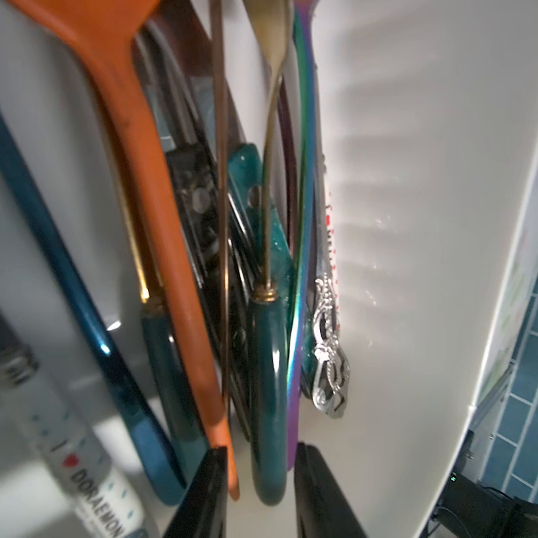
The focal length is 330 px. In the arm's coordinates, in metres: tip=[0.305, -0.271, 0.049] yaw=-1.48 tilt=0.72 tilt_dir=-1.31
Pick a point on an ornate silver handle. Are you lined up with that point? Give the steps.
Ornate silver handle: pixel (328, 358)
Spot straight below the gripper: (245, 430)
Offset right in the picture ≈ 0.050 m
Offset up in the picture ≈ -0.004 m
Picture right, in the arm's axes = (cos(yaw), sin(yaw)) = (cos(-1.48), sin(-1.48)) = (0.091, -0.996)
Picture up, in the arm's axes = (-sin(yaw), cos(yaw)) = (0.996, 0.091)
Move = offset right · picture right + offset up · picture up = 0.050 · (0.091, -0.996) + (-0.004) · (0.996, 0.091) = (0.001, -0.050) m
New position = tip + move = (0.305, -0.271) + (0.001, -0.050) = (0.306, -0.321) m
Distance to move = √(0.001² + (-0.050)²) = 0.050 m
Lined up (within 0.02 m)? 0.050 ≥ 0.02, so no
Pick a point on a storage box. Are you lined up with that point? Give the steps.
Storage box: pixel (437, 205)
Spot straight below the gripper: (245, 430)
Offset right in the picture ≈ 0.071 m
Offset up in the picture ≈ 0.058 m
Picture right, in the arm's axes = (cos(yaw), sin(yaw)) = (cos(-1.48), sin(-1.48)) = (0.091, -0.996)
Picture up, in the arm's axes = (-sin(yaw), cos(yaw)) = (0.996, 0.091)
Move = offset right · picture right + offset up · picture up = 0.071 · (0.091, -0.996) + 0.058 · (0.996, 0.091) = (0.064, -0.065) m
New position = tip + move = (0.305, -0.271) + (0.064, -0.065) = (0.369, -0.336) m
Distance to move = √(0.064² + (-0.065)²) = 0.091 m
Lined up (within 0.02 m)? 0.091 ≥ 0.02, so no
